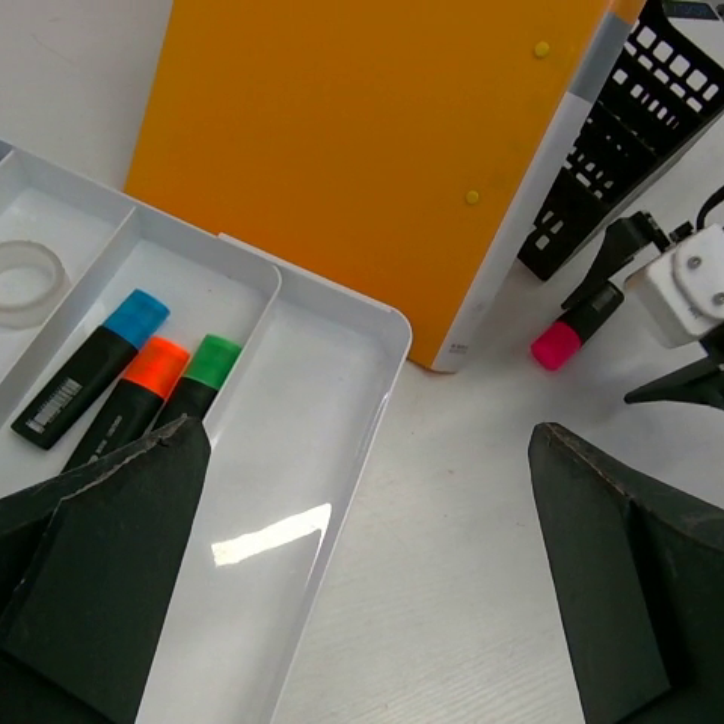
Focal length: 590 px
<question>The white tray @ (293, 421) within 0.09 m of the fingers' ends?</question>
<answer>no</answer>
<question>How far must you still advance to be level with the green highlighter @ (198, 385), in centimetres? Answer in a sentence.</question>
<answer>Only counting the approach direction, the green highlighter @ (198, 385) is forward of the fingertip plane by 12.5 cm.</answer>
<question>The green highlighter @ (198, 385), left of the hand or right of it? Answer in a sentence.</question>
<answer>In the photo, the green highlighter @ (198, 385) is found to the left of the gripper.</answer>
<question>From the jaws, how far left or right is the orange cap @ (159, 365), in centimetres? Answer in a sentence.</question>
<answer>With respect to the gripper tips, the lateral displacement of the orange cap @ (159, 365) is 12.7 cm to the left.</answer>
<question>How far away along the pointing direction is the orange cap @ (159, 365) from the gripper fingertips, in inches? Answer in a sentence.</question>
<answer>Moving straight along its axis, the tool tip reaches the level of the orange cap @ (159, 365) after 5.3 in.</answer>
